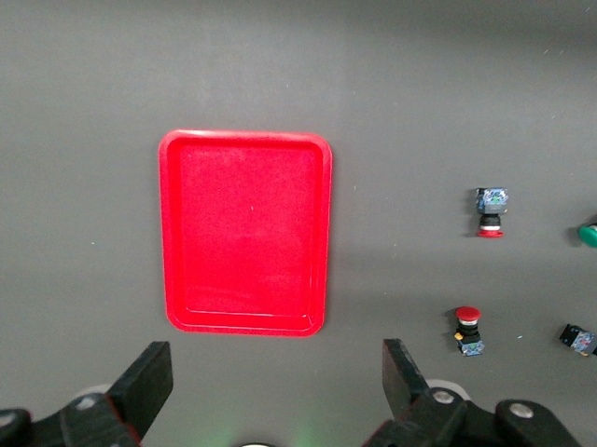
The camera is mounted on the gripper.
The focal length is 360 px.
(1) the red tray, width
[a] 17 inches
[b] 11 inches
Solution: [b]
(2) Please tell me the depth of the red tray as seen from the camera.
[a] 14 inches
[b] 23 inches
Solution: [b]
(3) Using depth, how far is the red tray at <245, 195> from the red button at <467, 314>?
[a] 61 inches
[b] 16 inches
[c] 32 inches
[d] 9 inches
Solution: [b]
